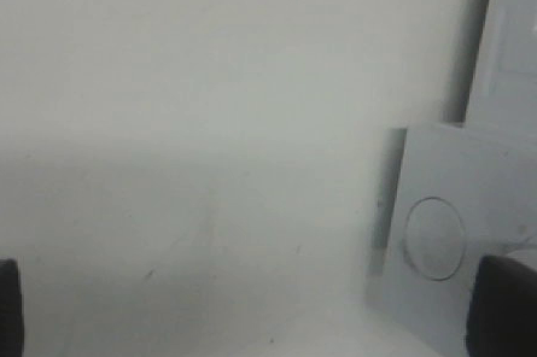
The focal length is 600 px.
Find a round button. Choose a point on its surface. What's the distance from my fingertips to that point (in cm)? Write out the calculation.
Where the fingertips would meet: at (248, 301), depth ≈ 12.0 cm
Round button: at (436, 241), depth ≈ 26.6 cm
Forward = object depth - fingertip depth = 26.6 - 12.0 = 14.6 cm
Right of the fingertips ≈ 8.3 cm
Down from the fingertips ≈ 1.1 cm
Total distance = sqrt(forward^2 + right^2 + down^2) = sqrt(14.6^2 + 8.3^2 + 1.1^2) = 16.8 cm
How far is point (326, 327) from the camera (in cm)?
31.2
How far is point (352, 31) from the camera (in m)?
0.281
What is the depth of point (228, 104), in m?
0.261
